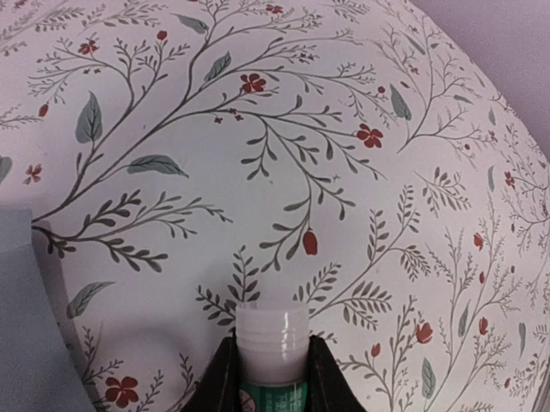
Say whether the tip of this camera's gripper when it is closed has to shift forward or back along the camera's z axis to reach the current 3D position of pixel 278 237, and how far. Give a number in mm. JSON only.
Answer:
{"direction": "forward", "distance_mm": 33}

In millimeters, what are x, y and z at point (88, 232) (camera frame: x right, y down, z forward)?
(-76, 12, 105)

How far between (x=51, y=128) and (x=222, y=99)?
91mm

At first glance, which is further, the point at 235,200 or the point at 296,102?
the point at 296,102

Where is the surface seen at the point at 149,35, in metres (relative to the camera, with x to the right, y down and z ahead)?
(-0.077, -0.104, 0.152)

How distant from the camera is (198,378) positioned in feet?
0.317

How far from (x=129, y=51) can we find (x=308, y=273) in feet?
0.514

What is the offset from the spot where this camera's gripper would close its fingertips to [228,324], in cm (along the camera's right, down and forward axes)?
(-1.8, -0.4, 1.4)

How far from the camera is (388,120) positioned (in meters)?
0.177

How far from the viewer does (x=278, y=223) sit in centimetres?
13.0

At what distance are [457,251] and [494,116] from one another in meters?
0.192

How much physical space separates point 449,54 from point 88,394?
1.324 feet

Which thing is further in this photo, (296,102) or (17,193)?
(296,102)

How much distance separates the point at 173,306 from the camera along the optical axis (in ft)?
0.343

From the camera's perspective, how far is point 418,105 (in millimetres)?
195

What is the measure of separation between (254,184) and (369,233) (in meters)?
0.062

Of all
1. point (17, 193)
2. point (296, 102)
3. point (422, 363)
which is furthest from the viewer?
point (296, 102)

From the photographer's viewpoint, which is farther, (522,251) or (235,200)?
(522,251)

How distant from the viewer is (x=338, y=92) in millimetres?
173

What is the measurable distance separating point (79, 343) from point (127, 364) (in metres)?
0.021

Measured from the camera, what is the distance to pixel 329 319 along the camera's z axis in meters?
0.120

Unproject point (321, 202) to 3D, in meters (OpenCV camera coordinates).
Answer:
(0.024, 0.000, 0.140)

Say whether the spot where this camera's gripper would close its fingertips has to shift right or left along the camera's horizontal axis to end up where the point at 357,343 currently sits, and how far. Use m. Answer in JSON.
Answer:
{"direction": "right", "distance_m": 0.038}

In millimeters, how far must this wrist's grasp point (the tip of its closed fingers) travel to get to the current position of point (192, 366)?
33

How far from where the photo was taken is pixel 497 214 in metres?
0.181

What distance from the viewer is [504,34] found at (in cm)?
26.3

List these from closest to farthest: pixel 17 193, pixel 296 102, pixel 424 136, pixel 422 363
pixel 17 193 → pixel 422 363 → pixel 296 102 → pixel 424 136
